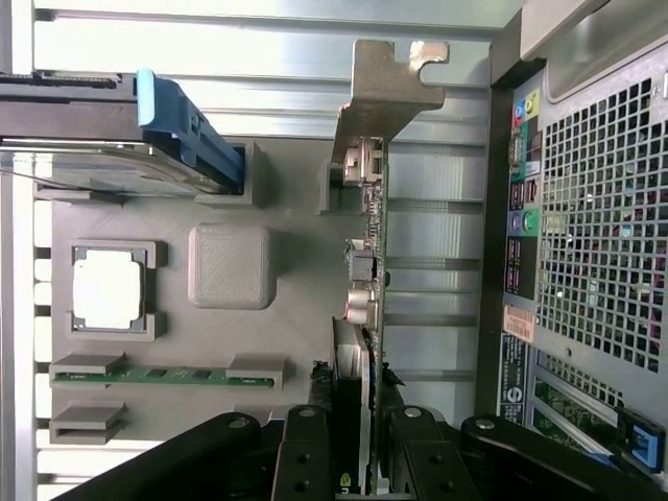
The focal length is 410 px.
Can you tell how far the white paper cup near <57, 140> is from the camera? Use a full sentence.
This image doesn't seem to have a white paper cup in it.
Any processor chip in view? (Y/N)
Y.
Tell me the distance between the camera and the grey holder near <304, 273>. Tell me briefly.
About 28.1 cm.
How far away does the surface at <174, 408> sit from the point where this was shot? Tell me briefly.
It's about 28.0 cm away.
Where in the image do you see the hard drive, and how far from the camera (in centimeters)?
<103, 125>, 12.5 cm
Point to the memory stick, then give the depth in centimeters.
<158, 373>, 26.6 cm
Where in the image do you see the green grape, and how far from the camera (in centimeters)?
I'd need a view that shows the green grape, and this one doesn't.
